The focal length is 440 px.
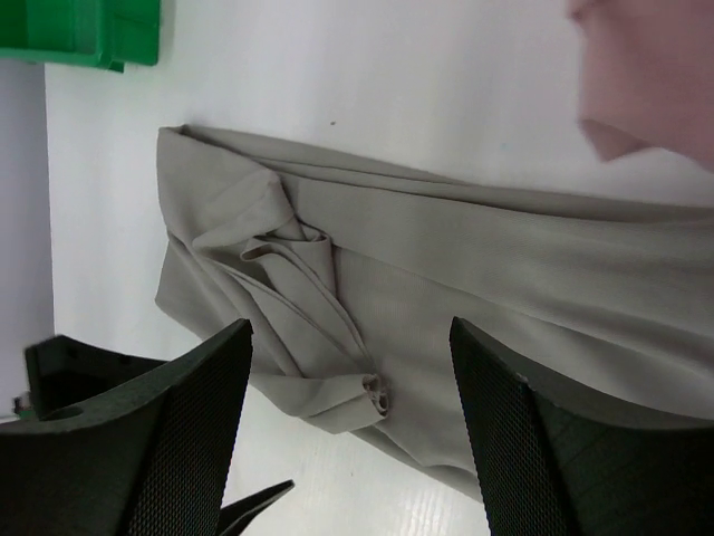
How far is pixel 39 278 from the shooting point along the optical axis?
72.6 centimetres

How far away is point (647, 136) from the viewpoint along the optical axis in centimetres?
10.3

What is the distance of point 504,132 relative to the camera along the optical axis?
0.246 meters

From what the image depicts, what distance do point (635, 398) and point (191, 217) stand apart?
1.244 feet

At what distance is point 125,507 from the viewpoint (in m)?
0.067

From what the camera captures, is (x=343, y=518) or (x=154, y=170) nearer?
(x=343, y=518)

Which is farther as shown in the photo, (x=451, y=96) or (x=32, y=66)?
(x=32, y=66)

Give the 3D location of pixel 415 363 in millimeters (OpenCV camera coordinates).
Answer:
(41, 64, 294)

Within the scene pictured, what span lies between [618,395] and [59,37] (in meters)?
0.721

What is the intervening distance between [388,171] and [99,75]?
0.432 meters

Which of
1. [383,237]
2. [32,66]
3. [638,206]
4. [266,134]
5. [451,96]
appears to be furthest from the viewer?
[32,66]

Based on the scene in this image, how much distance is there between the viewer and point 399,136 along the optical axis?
287 mm

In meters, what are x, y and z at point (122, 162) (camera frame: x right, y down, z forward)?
(-0.275, -0.126, 0.511)

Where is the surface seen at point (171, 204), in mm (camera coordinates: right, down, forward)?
(-181, -63, 429)

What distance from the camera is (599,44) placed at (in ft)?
0.337

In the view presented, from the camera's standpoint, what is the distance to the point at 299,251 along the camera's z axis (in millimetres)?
335

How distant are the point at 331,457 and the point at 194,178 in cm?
27.7

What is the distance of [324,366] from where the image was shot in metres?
0.335

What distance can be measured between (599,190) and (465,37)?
0.117m

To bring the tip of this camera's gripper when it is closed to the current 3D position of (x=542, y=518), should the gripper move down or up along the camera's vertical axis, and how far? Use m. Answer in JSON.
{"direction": "down", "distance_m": 0.025}

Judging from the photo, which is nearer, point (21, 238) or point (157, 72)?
point (157, 72)

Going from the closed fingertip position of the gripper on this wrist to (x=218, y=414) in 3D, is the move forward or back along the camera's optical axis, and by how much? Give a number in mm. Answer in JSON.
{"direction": "back", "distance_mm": 39}

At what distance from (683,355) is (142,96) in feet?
1.702

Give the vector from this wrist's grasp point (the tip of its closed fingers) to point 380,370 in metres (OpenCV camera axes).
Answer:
(0.020, 0.051, 0.160)

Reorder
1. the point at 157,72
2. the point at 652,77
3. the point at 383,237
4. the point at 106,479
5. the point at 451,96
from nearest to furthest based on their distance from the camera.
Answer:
the point at 106,479 → the point at 652,77 → the point at 451,96 → the point at 383,237 → the point at 157,72

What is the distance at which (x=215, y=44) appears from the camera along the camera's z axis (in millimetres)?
385

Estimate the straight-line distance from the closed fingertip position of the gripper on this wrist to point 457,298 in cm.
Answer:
14.1
